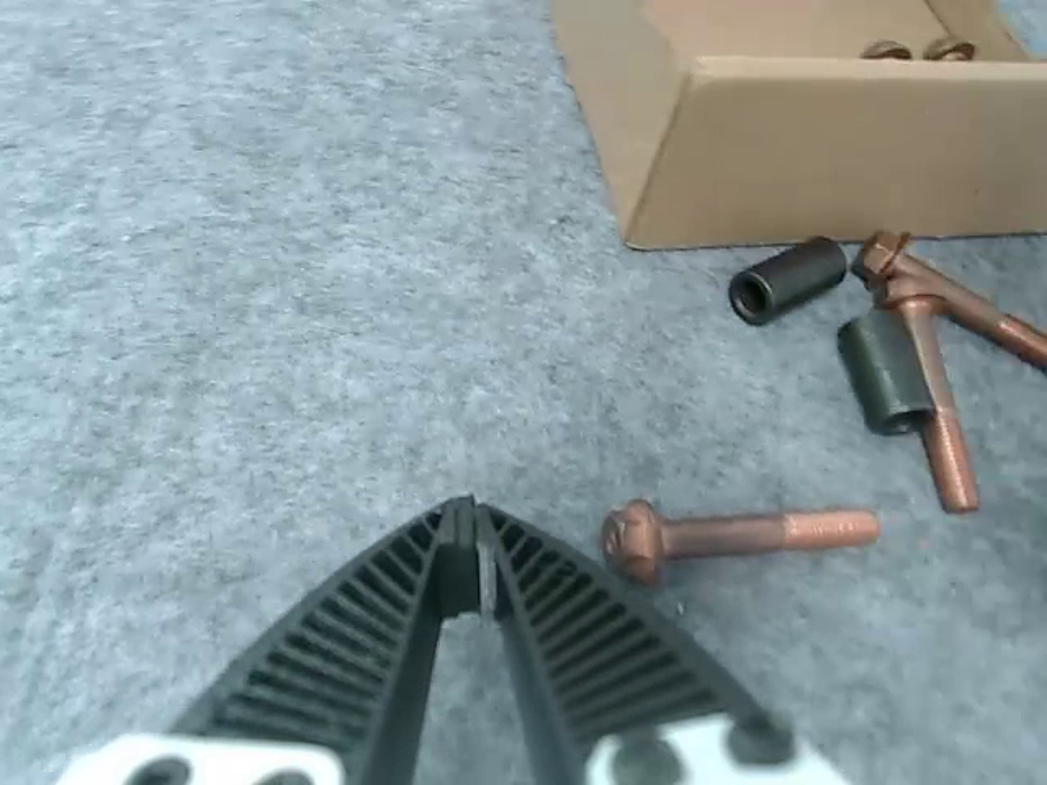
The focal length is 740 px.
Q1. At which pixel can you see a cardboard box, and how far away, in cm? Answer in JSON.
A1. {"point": [818, 148], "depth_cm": 21.5}

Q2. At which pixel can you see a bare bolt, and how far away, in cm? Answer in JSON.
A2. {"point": [974, 319], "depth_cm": 23.9}

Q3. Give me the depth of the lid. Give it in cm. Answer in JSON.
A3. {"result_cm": null}

